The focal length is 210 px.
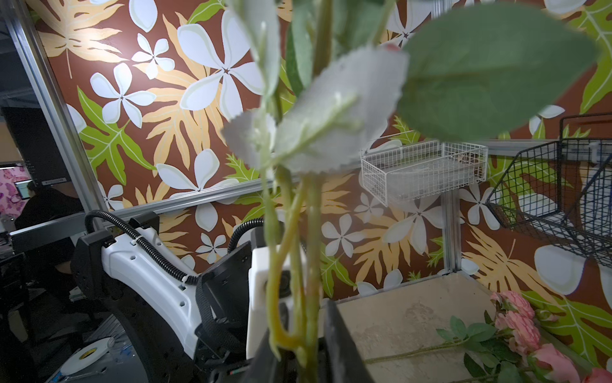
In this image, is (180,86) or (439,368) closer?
(439,368)

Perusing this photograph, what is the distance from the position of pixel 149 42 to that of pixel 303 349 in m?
0.717

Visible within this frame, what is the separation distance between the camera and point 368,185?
62.1 cm

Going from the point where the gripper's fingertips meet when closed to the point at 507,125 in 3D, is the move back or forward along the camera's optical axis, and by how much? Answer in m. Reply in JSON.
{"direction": "back", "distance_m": 0.039}

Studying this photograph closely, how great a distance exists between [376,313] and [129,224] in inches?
24.42

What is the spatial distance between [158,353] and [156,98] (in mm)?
538

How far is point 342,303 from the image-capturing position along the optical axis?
680 millimetres

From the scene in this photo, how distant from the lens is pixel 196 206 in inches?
24.81

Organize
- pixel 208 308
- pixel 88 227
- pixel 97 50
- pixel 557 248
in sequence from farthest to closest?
pixel 97 50, pixel 557 248, pixel 88 227, pixel 208 308

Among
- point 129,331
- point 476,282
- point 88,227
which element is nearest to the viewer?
point 88,227

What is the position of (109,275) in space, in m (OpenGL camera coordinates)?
(-0.278, -0.113, -0.306)

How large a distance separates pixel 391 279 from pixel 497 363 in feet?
1.122

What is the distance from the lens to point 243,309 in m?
0.208

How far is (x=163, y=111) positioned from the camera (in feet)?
1.864

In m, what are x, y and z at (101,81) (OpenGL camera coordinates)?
(-0.510, 0.256, -0.539)

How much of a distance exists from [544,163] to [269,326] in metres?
0.615

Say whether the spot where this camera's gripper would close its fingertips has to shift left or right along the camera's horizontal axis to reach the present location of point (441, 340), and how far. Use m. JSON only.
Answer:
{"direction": "right", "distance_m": 0.325}

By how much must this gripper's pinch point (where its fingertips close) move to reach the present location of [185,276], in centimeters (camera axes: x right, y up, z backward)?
(-15.4, -5.2, -18.0)

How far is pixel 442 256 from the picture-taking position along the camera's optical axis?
0.764m

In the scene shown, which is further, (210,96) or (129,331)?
(210,96)

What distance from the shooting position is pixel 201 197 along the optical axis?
1.992 feet

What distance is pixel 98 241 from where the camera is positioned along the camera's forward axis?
0.944 ft

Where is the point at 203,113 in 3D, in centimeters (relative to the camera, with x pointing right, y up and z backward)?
(-27.3, 19.6, -58.0)

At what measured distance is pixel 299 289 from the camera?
0.074m

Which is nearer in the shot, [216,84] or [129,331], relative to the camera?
[129,331]

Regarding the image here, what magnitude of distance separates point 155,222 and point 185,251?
37.0cm

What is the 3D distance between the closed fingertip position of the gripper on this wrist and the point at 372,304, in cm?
65.2
